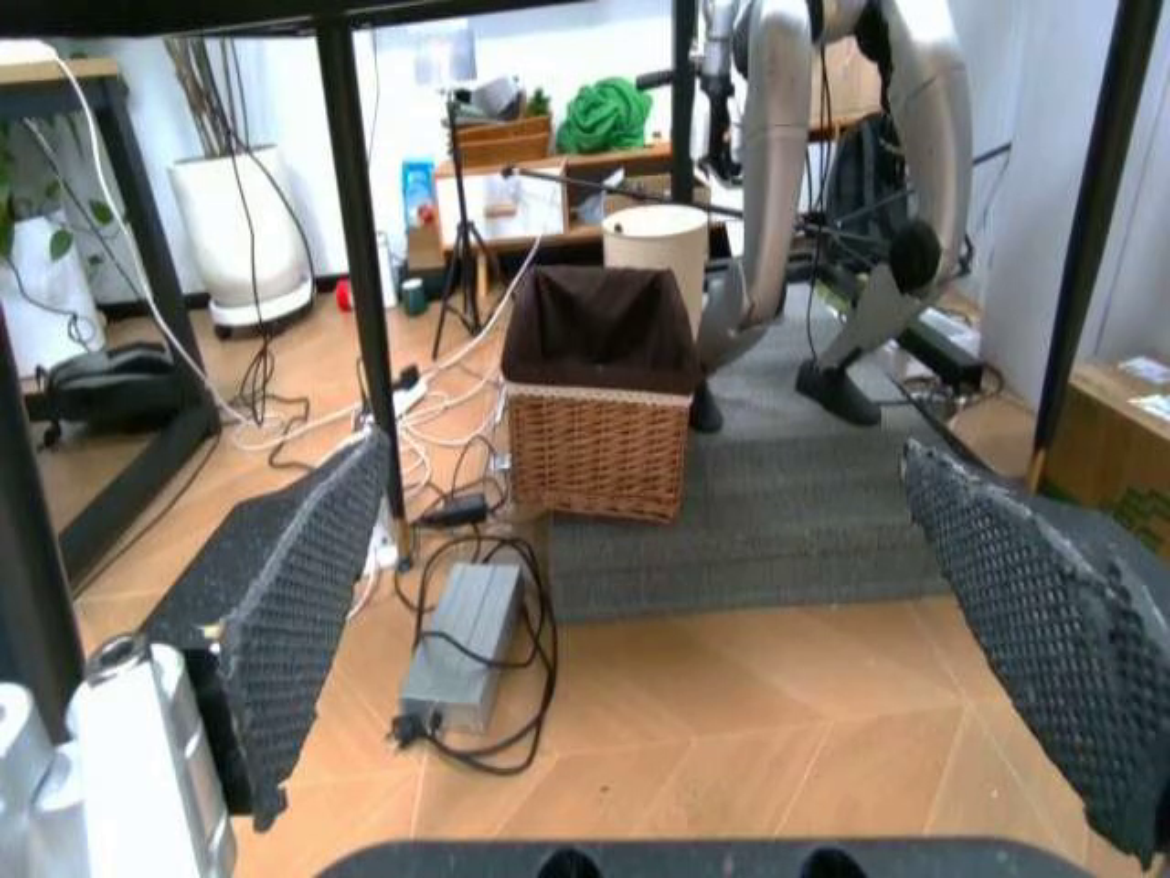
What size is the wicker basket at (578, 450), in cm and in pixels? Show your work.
Actual span ≈ 28.8 cm
Opposite edges: (511, 444), (682, 460)
Span in pixels = √((682 - 511)² + (460 - 444)²) = 172 px
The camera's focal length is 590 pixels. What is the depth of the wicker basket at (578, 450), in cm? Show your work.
Depth = focal length × actual span / span in pixels = 590 × 28.8 / 172 = 98.8 cm
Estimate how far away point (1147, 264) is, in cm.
114.0
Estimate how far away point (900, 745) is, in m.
0.820
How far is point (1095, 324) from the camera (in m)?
1.238
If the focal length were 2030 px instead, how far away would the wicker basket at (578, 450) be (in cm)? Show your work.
Depth = focal length × actual span / span in pixels = 2030 × 28.8 / 172 = 339.9 cm
